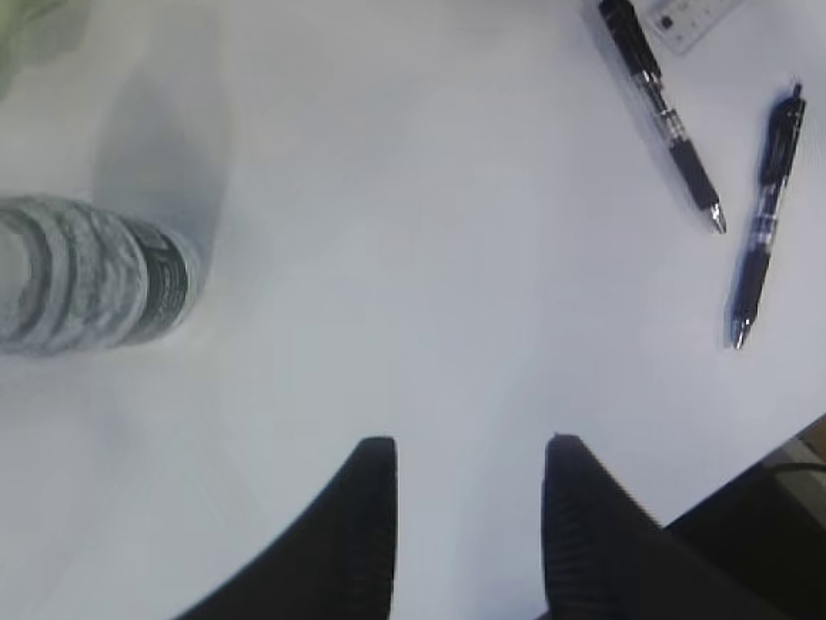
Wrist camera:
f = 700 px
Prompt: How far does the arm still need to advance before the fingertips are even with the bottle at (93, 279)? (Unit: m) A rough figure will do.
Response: 0.12 metres.

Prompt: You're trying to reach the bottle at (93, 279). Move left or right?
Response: Left.

